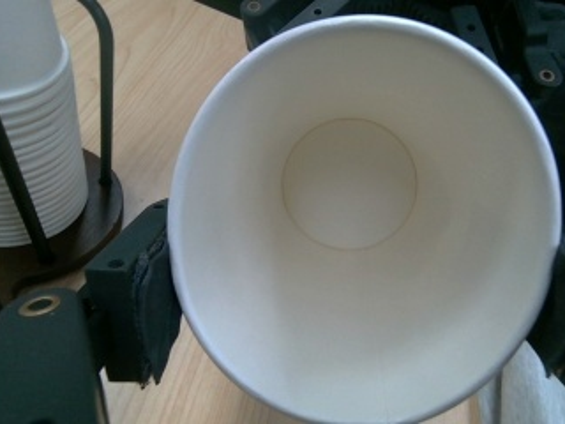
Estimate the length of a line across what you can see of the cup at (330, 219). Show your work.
Actual size ≈ 7.8 cm
Opposite edges: (168, 219), (560, 219)
Apparent size = 560 - 168 = 392 px
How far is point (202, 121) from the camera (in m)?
0.074
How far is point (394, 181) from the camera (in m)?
0.131
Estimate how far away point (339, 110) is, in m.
0.115
